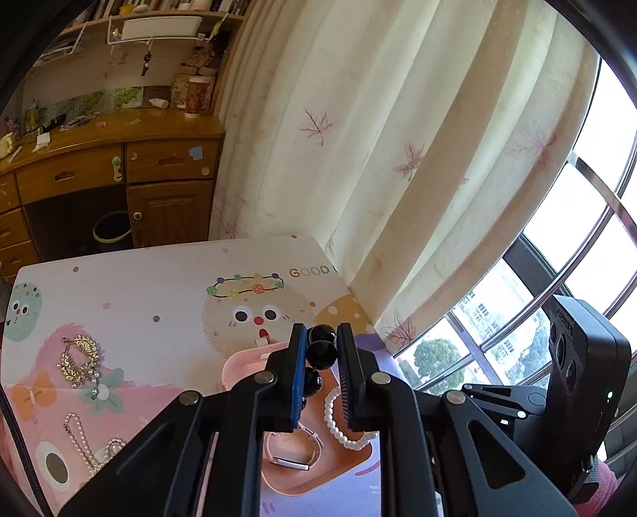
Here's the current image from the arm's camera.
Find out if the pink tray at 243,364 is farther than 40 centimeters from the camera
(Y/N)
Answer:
N
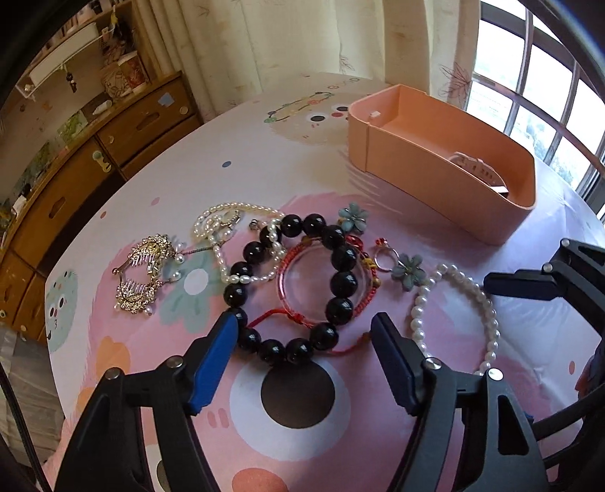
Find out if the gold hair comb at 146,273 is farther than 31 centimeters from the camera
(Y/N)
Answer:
N
